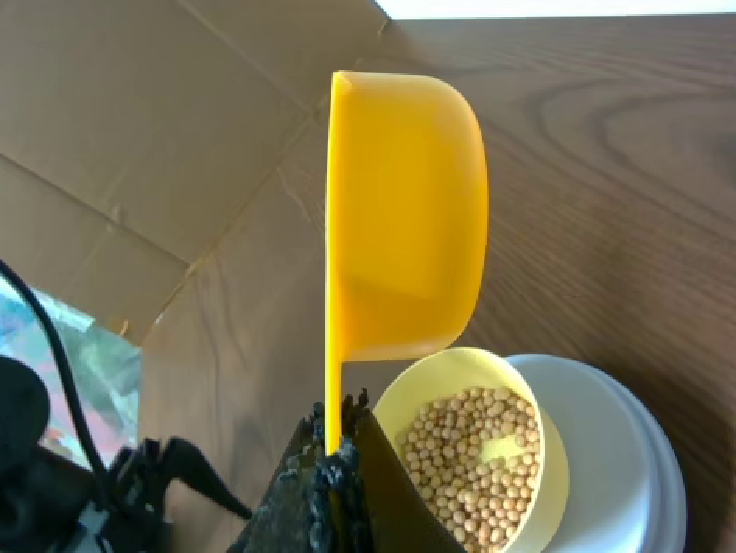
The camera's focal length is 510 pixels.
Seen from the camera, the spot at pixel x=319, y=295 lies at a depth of 60.7 centimeters.
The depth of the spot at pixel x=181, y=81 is 85.6 centimeters.
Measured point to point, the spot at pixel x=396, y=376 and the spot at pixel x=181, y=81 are 69.0 centimeters apart.
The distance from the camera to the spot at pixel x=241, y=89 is 89.9 centimeters.
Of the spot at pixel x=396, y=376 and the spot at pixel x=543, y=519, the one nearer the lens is the spot at pixel x=543, y=519.
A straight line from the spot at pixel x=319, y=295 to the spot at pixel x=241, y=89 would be 49.6 centimeters long.
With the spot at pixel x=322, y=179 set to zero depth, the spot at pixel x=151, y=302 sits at 23.4 centimeters.
